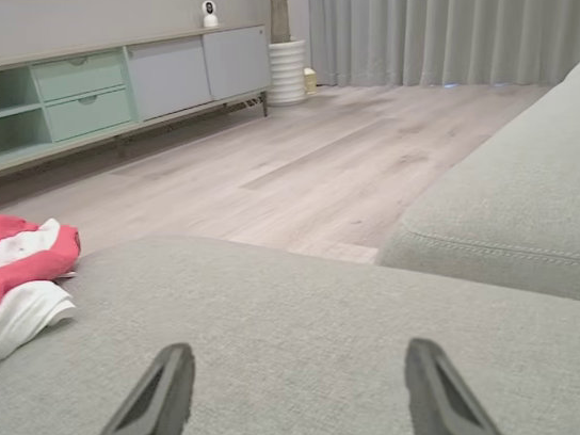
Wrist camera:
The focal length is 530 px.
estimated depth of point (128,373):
28.6 cm
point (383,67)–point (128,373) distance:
382.8 cm
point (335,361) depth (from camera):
27.3 cm
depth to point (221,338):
31.2 cm
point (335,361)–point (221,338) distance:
7.7 cm
